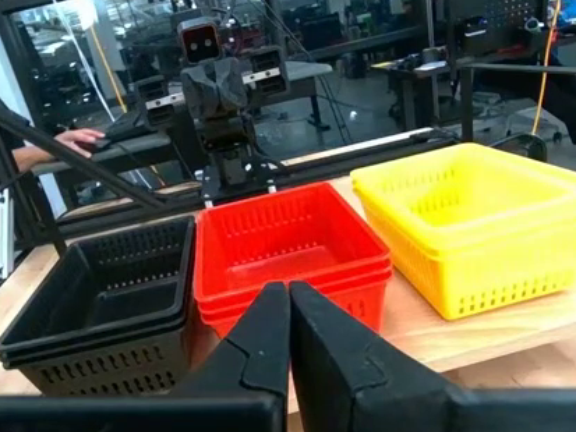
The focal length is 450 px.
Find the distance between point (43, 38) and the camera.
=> 290.5 centimetres
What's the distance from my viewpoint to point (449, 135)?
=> 82.8 centimetres
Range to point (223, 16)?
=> 58.3 centimetres
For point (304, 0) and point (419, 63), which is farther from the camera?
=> point (304, 0)
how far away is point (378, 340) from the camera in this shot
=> 7.5 centimetres
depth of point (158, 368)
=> 26.2 centimetres
